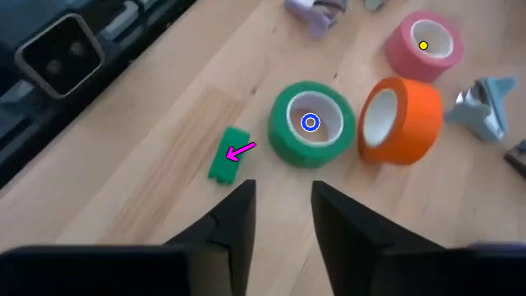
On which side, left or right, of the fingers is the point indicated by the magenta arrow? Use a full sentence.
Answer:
Compared with the jaws, the point indicated by the magenta arrow is off to the left.
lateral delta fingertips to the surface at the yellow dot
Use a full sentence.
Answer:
Centering the tool tip on the surface at the yellow dot calls for a sideways translation of 141 mm to the right.
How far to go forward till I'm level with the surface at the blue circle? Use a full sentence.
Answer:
The along-axis distance from the fingertips to the surface at the blue circle works out to 112 mm.
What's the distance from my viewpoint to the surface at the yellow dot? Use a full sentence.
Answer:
From the lens, the surface at the yellow dot is about 249 mm away.
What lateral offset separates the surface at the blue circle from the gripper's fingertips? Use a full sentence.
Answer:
The sideways correction needed to align the end effector with the surface at the blue circle is 28 mm to the right.
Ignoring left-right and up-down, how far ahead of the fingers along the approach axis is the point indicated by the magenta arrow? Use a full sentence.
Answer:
The approach-axis offset between the TCP and the point indicated by the magenta arrow is 70 mm.
